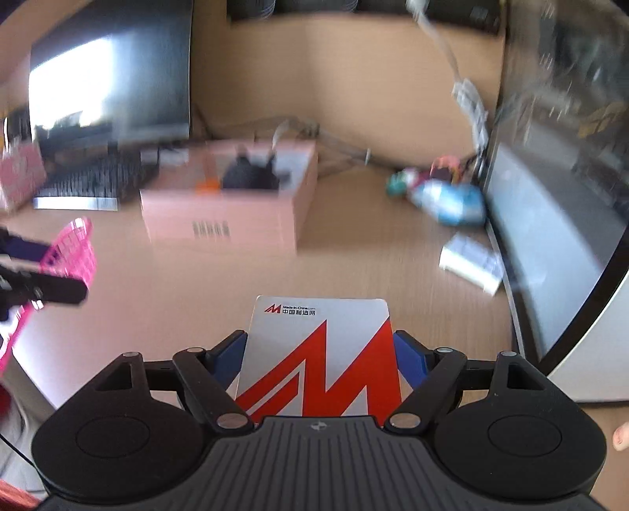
depth from camera for the surface at [552, 134]
Answer:
24.9 cm
Taking the surface at [486, 264] as the reference, how far behind it is the surface at [160, 156] in depth?
Answer:
28.4 cm
Next, the distance between the surface at [202, 208] and the surface at [382, 382].
Answer:
28.1 cm
